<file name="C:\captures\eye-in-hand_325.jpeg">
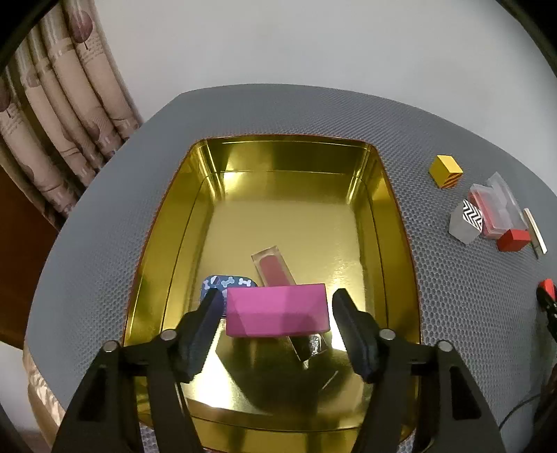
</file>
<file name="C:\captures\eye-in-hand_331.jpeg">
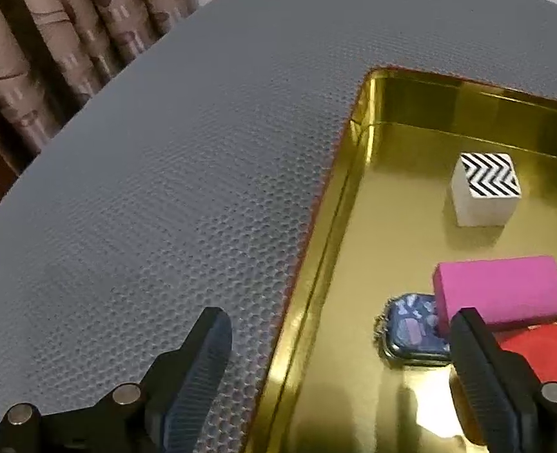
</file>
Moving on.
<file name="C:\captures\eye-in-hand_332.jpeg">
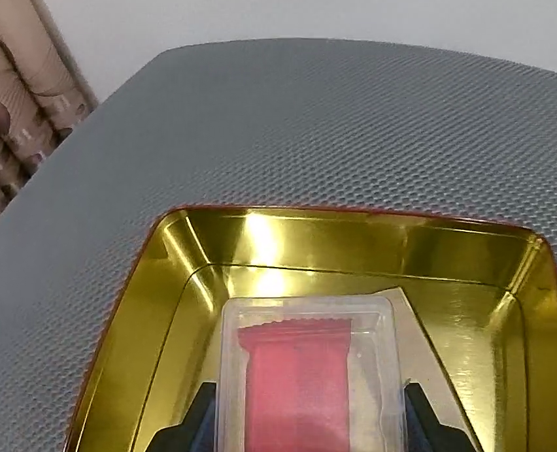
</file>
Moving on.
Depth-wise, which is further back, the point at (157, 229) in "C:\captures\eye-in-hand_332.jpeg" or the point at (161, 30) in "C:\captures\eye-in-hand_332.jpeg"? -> The point at (161, 30) in "C:\captures\eye-in-hand_332.jpeg"
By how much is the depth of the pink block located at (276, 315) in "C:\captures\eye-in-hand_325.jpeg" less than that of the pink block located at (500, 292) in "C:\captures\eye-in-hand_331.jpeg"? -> 36 mm
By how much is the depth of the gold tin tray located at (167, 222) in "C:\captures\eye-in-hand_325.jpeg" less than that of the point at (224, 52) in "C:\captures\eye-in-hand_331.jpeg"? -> 205 mm
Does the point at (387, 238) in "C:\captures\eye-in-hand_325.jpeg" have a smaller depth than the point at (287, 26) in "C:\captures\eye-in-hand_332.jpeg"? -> Yes
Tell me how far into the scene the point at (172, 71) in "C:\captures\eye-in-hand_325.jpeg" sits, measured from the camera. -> 393 mm
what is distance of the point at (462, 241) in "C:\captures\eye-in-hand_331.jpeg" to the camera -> 203 mm
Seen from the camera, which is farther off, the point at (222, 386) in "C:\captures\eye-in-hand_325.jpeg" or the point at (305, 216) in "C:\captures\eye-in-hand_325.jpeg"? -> The point at (305, 216) in "C:\captures\eye-in-hand_325.jpeg"
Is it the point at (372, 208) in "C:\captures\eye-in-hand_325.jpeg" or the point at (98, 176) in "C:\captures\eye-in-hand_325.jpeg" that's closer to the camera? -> The point at (372, 208) in "C:\captures\eye-in-hand_325.jpeg"
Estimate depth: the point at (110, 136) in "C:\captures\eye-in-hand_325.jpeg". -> 490 mm
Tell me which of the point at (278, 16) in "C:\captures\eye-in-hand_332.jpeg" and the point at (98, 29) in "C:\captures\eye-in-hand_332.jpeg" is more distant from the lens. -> The point at (98, 29) in "C:\captures\eye-in-hand_332.jpeg"
